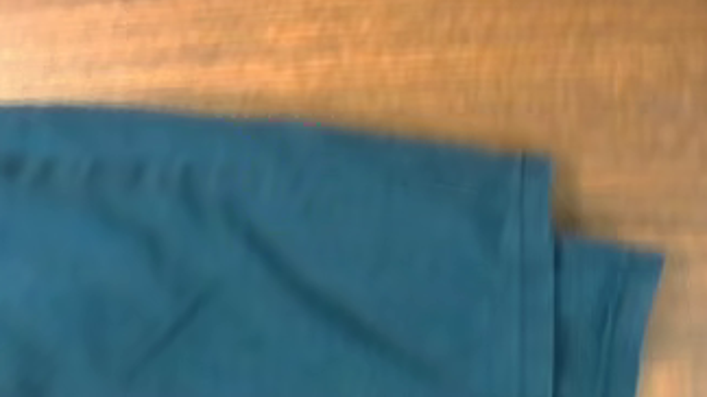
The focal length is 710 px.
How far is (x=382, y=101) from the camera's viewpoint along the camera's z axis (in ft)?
0.886

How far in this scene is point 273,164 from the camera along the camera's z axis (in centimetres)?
26.6

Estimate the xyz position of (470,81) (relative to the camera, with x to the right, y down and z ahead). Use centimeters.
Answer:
(4.3, -4.3, 26.8)

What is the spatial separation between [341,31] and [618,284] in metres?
0.139

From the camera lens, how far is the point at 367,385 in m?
0.252

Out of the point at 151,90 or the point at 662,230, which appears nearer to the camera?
the point at 662,230

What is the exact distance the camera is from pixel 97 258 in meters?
0.266

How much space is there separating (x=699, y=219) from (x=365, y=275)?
0.397 ft

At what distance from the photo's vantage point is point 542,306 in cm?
25.3

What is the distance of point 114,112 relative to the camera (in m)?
0.274

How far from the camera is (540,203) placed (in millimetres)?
257

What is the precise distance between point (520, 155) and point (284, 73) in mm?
94

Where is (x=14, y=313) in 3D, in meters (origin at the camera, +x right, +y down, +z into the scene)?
(-0.130, 0.044, 0.265)

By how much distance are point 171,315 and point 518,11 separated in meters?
0.173

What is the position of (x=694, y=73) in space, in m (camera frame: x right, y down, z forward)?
(0.124, -0.046, 0.263)

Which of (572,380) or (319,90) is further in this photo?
(319,90)

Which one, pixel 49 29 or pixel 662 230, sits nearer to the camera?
pixel 662 230

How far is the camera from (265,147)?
0.267 meters

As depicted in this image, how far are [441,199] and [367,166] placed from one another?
3.0cm

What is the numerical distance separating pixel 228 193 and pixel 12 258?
8.8cm

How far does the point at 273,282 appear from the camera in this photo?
0.260 meters
